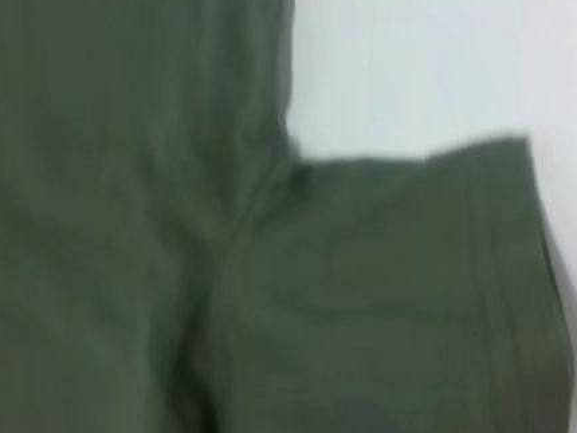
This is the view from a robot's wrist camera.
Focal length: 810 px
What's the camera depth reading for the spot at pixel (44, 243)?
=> 35.0 cm
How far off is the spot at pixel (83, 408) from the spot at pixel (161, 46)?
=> 15.6 cm
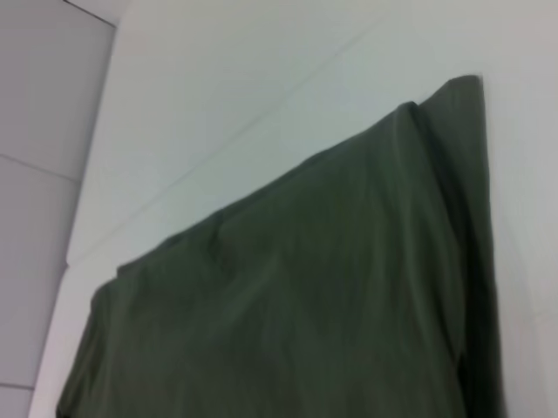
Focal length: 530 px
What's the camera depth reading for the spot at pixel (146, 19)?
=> 103.5 cm
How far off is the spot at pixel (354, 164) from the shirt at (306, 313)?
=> 10.7 cm
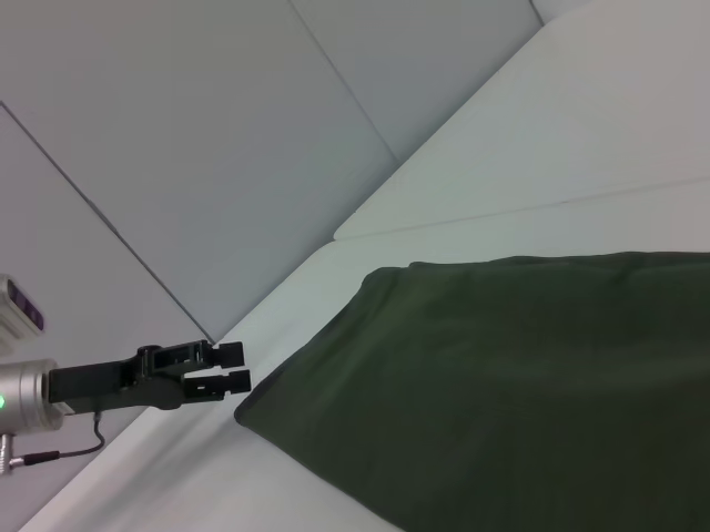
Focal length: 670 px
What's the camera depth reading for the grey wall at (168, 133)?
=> 83.1 cm
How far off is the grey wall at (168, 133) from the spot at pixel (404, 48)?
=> 40.5 cm
